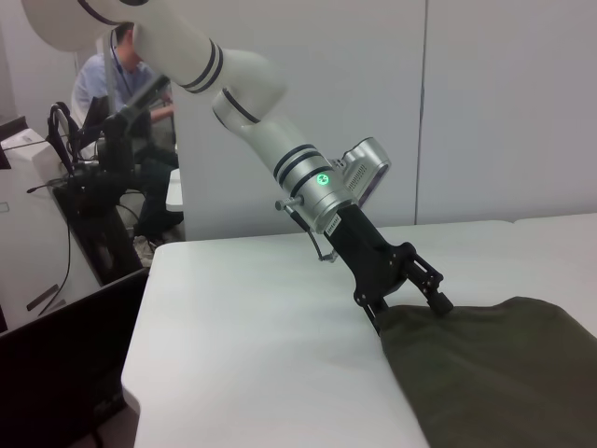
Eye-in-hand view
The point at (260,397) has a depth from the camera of 52.1cm.
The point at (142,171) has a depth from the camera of 176.8cm.
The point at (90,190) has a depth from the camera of 183.2cm.
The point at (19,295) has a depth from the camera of 192.0cm.
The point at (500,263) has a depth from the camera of 80.7cm.
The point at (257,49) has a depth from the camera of 85.8cm.
